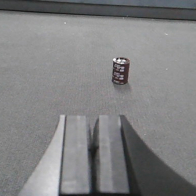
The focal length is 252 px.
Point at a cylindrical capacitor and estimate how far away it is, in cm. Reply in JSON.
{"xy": [120, 70], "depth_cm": 44.4}
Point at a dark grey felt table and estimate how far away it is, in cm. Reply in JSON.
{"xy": [6, 63], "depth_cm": 50.4}
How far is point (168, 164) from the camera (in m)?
0.32
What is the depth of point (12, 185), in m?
0.26
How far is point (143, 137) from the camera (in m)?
0.34
